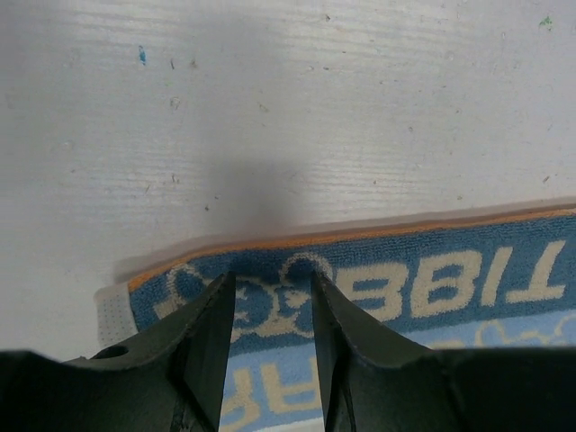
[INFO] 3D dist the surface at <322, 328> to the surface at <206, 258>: 6.9 centimeters
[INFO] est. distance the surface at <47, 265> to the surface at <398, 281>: 16.2 centimeters
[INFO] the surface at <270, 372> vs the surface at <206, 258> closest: the surface at <206, 258>
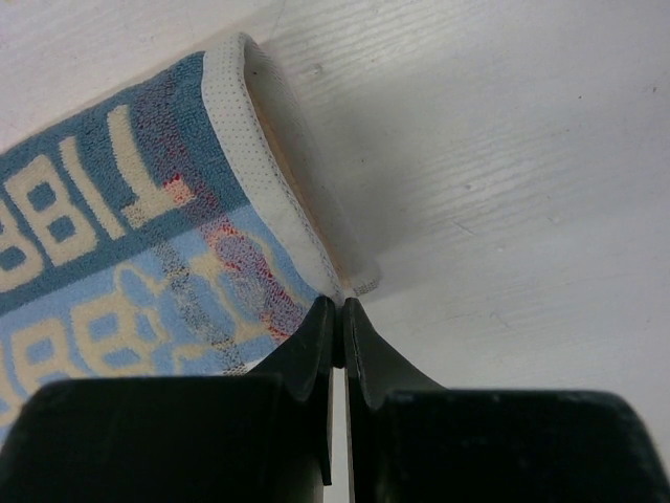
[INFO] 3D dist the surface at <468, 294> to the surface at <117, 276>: 15.4 centimeters
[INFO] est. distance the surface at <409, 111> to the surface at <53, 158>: 14.2 centimeters
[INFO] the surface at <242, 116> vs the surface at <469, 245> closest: the surface at <242, 116>
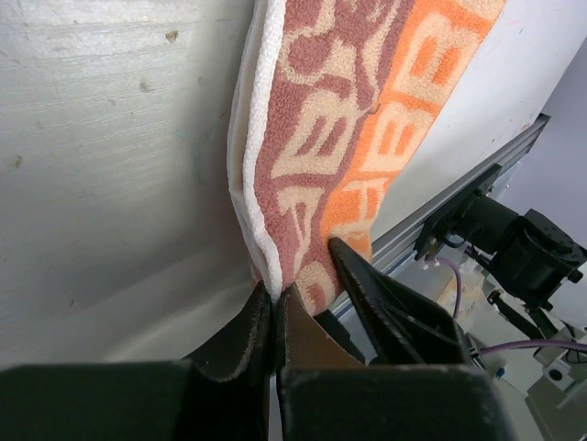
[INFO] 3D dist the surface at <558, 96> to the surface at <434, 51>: 58.1 centimeters
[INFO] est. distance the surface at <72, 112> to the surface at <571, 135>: 73.5 centimeters
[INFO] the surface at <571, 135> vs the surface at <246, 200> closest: the surface at <246, 200>
